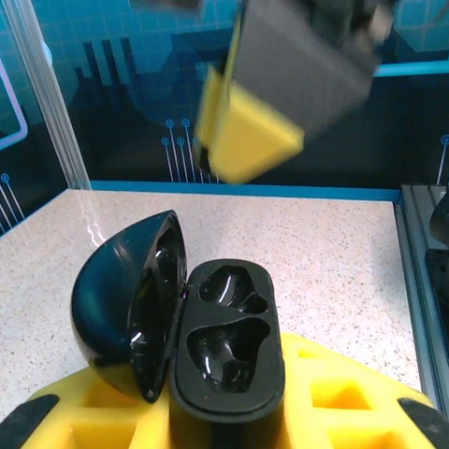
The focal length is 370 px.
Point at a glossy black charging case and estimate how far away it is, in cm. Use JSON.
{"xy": [145, 322], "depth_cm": 6.2}
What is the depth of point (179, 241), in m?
0.090
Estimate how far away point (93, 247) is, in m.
0.627
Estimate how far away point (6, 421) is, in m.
0.056
